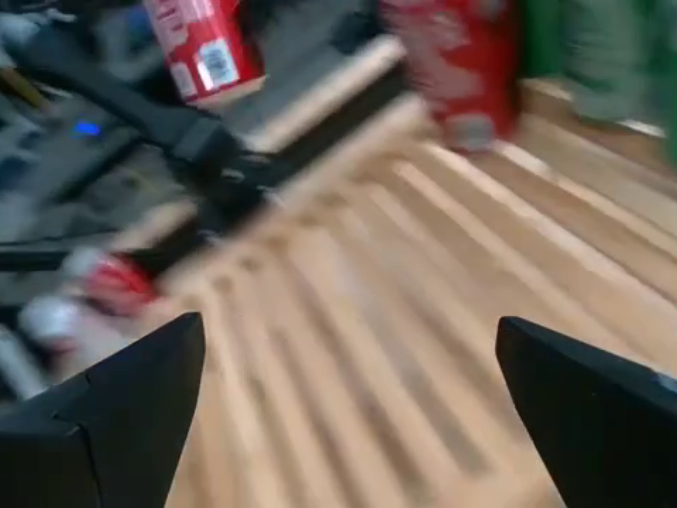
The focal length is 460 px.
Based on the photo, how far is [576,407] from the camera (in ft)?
0.266

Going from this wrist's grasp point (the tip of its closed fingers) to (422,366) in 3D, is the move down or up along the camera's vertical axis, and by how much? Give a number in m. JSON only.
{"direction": "down", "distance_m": 0.039}

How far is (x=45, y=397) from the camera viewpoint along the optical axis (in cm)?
6.3

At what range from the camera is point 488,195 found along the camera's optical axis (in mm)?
287

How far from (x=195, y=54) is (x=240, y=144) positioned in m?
0.494

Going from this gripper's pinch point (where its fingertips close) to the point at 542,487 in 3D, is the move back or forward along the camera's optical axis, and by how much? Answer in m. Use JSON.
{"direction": "forward", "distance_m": 0.075}

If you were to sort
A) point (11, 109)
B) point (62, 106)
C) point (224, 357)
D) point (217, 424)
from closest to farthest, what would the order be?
1. point (217, 424)
2. point (224, 357)
3. point (62, 106)
4. point (11, 109)

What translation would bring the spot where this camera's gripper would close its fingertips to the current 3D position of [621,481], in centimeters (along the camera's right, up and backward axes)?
(3.8, -1.7, 3.7)

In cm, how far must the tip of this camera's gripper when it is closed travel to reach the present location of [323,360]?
16.3

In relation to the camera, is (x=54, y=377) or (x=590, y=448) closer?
(x=590, y=448)

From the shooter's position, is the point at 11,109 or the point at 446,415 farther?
the point at 11,109

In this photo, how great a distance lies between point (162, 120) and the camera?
0.590 m

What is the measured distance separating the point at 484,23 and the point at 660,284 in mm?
153

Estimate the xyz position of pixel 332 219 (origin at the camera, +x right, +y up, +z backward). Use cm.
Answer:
(-0.5, 2.6, -34.0)

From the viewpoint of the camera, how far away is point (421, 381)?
23.3 centimetres

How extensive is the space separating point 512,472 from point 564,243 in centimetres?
11.9

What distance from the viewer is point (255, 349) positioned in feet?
0.967

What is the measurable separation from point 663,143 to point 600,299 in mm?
88

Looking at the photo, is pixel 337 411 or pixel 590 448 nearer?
pixel 590 448

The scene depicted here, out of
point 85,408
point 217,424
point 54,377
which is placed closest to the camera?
point 85,408

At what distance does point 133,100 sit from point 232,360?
1.487 ft

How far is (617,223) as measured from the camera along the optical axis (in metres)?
0.237

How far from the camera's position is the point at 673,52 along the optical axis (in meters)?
0.192

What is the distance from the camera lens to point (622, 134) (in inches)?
10.44

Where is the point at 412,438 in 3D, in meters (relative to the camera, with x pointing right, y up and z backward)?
(0.035, -0.088, -0.218)

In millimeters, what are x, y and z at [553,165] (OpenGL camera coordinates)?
(128, 52, -276)

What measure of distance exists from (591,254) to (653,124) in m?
0.086
